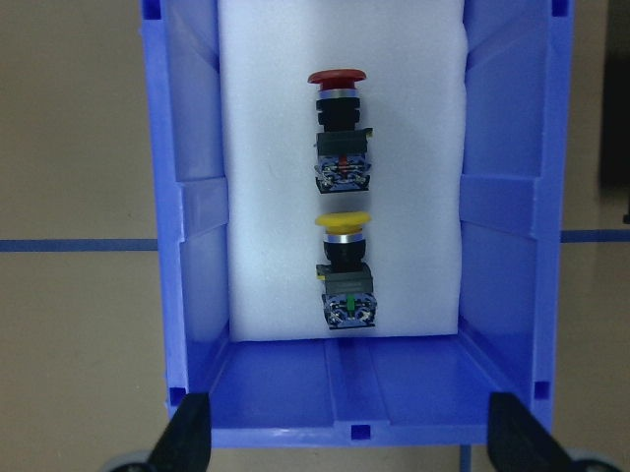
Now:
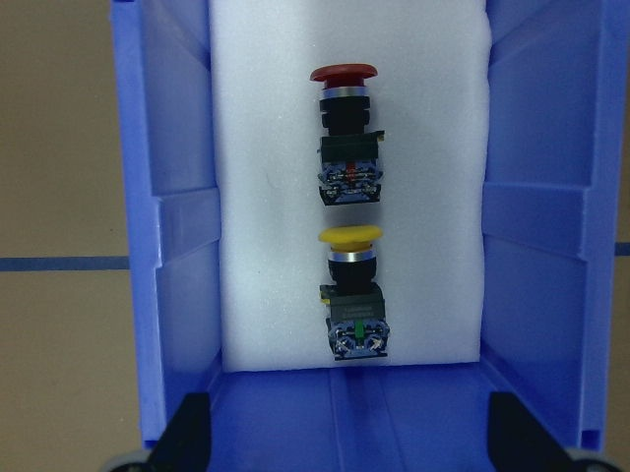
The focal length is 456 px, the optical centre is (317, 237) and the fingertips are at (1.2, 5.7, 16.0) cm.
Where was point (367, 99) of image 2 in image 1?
[357, 100]
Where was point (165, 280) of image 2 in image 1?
[187, 254]
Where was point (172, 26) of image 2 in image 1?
[189, 36]
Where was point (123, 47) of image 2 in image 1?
[152, 57]
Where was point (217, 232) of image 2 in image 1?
[225, 217]
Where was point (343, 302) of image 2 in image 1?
[336, 278]
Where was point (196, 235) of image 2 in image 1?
[209, 218]
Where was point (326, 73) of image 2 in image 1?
[321, 77]
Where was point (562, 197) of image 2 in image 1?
[520, 186]
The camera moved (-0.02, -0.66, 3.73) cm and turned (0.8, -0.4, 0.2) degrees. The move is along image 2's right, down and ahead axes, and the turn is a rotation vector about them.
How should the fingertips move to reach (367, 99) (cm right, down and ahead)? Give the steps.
Same point in image 1: (357, 100)
Lens distortion: small
With the camera's turn undone = (357, 100) rotated by (-0.8, 0.4, -0.2) degrees = (360, 107)
Disparity in y = 107 − 99 = 8 px, too small to triangulate
Depth ≈ 26.0 cm
Right of the camera = (x − centre x) × depth ÷ focal length = (367 − 317) × 26.0 ÷ 456 = 2.9 cm
Down from the camera = (y − centre y) × depth ÷ focal length = (99 − 237) × 26.0 ÷ 456 = -7.9 cm
Offset = (right, down, depth) − fingertips = (2.9, -7.9, 26.0) − (1.2, 5.7, 16.0) = (1.7, -13.6, 10.0) cm
Between the fingers? no
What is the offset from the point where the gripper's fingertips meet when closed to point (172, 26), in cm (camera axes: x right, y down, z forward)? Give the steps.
Same point in image 1: (189, 36)
Lens distortion: small
With the camera's turn undone = (189, 36) rotated by (-0.8, 0.4, -0.2) degrees = (193, 44)
Disparity in x = 193 − 172 = 21 px
Pixels from centre = 193 − 317 = -124 px
Depth = (focal length × move right − pixels from centre × move ahead) ÷ disparity = (456 × (-0.02) − (-124) × 3.73) ÷ 21 = (-9.12 − (-462.52)) ÷ 21 = 453.4 ÷ 21 = 21.6 cm
Right of the camera = (x − centre x) × depth ÷ focal length = (172 − 317) × 21.6 ÷ 456 = -6.9 cm
Down from the camera = (y − centre y) × depth ÷ focal length = (26 − 237) × 21.6 ÷ 456 = -10.0 cm
Offset = (right, down, depth) − fingertips = (-6.9, -10.0, 21.6) − (1.2, 5.7, 16.0) = (-8.1, -15.7, 5.6) cm
Between the fingers? no
